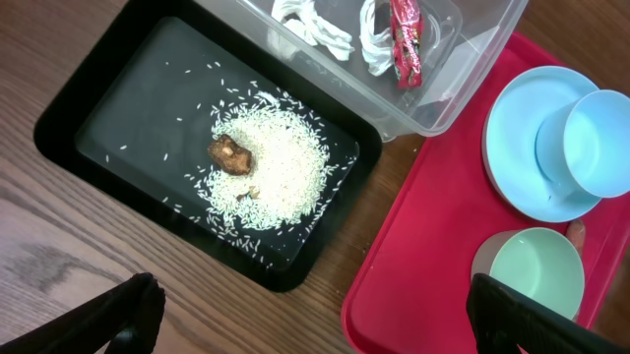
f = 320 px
[INFO] gripper translation to the red snack wrapper: 9.5 cm to the right, then 7.4 cm up, then 29.4 cm forward.
[INFO] gripper translation to the black tray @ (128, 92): 18.4 cm to the left, then 1.0 cm up, then 24.6 cm forward.
